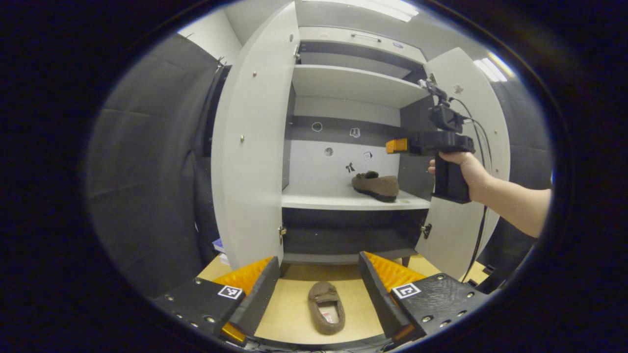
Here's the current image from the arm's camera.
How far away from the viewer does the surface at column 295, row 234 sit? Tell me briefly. 53.3 centimeters.
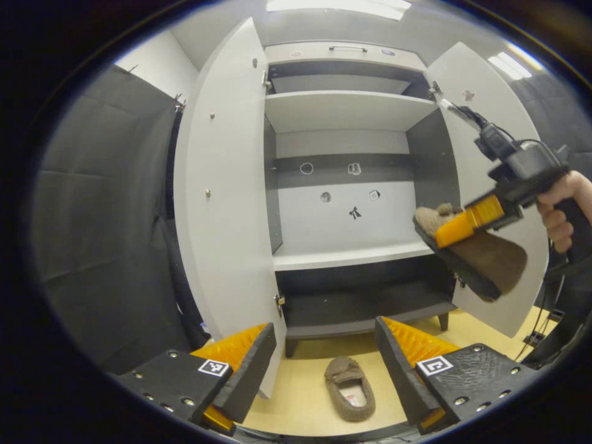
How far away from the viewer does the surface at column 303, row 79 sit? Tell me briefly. 52.5 centimeters.
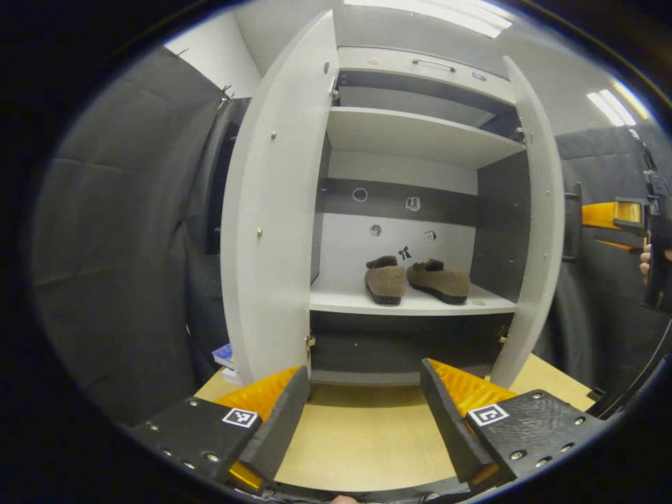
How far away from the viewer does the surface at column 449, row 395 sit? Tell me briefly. 8.6 centimeters.
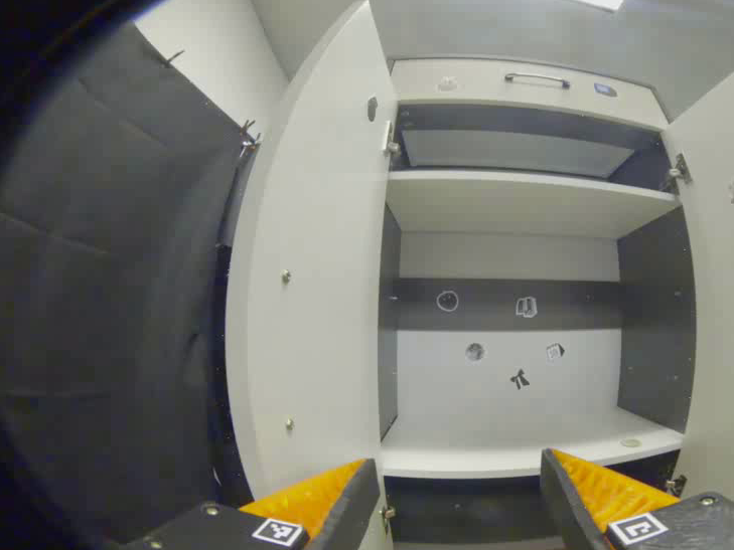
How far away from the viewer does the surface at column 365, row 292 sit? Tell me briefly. 39.3 centimeters.
